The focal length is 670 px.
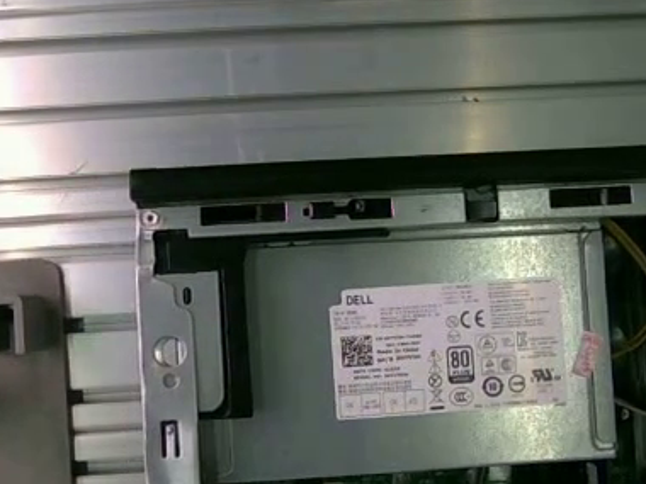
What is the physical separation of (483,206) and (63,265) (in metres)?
0.240

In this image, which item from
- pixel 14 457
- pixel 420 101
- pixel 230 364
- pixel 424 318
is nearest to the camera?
pixel 230 364

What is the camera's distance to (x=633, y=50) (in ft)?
1.383

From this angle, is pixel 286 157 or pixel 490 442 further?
pixel 286 157

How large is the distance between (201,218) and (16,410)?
0.212m

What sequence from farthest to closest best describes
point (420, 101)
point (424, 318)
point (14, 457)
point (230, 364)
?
point (420, 101) → point (14, 457) → point (424, 318) → point (230, 364)

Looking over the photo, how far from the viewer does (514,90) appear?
409 mm

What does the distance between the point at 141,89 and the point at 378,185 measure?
0.692 ft

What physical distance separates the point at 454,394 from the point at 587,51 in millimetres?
273

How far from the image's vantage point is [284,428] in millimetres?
216

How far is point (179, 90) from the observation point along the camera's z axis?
380 millimetres

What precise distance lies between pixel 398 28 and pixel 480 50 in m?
0.049

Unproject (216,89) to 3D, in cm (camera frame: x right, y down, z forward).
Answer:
(-6.1, -8.7, 38.3)

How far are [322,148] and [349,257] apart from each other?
6.88 inches

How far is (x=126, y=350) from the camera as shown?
36.2 centimetres

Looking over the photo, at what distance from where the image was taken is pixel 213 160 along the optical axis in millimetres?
379

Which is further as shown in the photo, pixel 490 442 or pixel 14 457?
pixel 14 457

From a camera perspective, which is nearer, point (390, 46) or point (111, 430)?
point (111, 430)

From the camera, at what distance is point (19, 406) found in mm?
345

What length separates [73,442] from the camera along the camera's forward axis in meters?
0.353

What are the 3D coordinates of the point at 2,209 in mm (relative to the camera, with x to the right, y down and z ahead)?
(-179, -19, 359)

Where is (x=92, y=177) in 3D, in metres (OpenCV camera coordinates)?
(-0.129, -0.037, 0.368)

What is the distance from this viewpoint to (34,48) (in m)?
0.369
